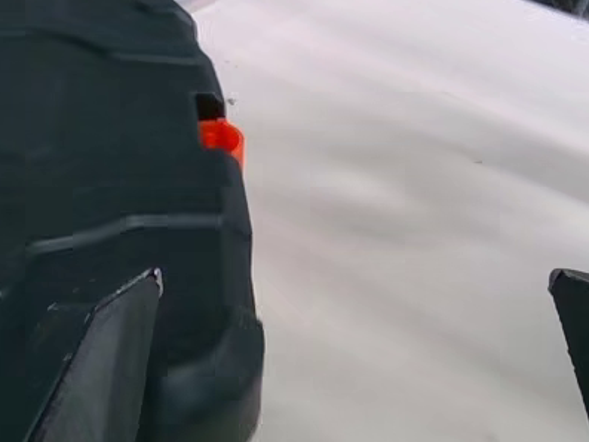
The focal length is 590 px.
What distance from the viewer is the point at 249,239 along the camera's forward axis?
0.177 m

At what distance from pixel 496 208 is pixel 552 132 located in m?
0.140

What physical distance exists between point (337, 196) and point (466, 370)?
0.112 metres

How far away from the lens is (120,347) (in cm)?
8.4

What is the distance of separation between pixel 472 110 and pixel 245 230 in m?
0.297

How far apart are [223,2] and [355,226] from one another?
0.912 feet

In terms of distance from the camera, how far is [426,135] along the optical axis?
1.229ft

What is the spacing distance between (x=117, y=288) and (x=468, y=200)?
0.265 meters

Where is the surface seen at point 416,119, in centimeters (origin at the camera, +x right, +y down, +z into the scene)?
(8.1, -6.7, 39.1)

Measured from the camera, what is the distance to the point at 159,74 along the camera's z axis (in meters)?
0.235

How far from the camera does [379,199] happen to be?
11.84 inches

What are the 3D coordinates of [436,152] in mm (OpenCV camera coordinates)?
(87, -42, 359)

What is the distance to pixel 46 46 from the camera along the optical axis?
0.764ft

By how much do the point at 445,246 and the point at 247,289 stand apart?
150 mm

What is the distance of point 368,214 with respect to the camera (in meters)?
0.287

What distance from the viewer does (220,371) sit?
0.432 feet

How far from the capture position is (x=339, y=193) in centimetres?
29.6

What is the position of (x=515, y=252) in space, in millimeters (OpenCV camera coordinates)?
(112, 16, 293)
